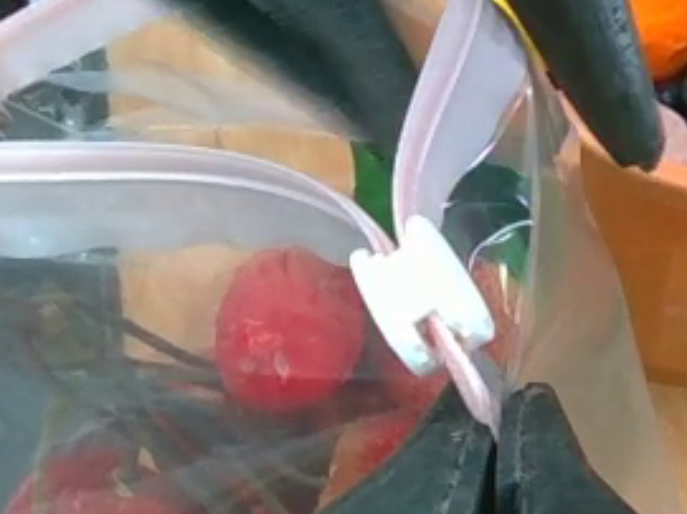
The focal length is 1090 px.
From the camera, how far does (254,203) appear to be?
5.45 inches

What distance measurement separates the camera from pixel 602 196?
1.165ft

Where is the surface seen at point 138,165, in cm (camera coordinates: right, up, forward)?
(-2.4, 1.1, 14.1)

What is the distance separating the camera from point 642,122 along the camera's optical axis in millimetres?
150

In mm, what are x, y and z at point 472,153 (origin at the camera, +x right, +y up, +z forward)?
(17, 13, 140)

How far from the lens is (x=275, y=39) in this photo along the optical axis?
0.538ft

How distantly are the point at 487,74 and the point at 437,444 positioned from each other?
5.2 centimetres

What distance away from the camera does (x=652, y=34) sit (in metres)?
0.44

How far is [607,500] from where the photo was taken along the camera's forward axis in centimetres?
9.5

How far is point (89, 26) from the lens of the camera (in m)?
0.18

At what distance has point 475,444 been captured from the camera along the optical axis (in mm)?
115

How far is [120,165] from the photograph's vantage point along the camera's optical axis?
0.464 feet

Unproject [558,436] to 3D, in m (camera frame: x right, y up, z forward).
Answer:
(0.023, -0.019, 0.115)
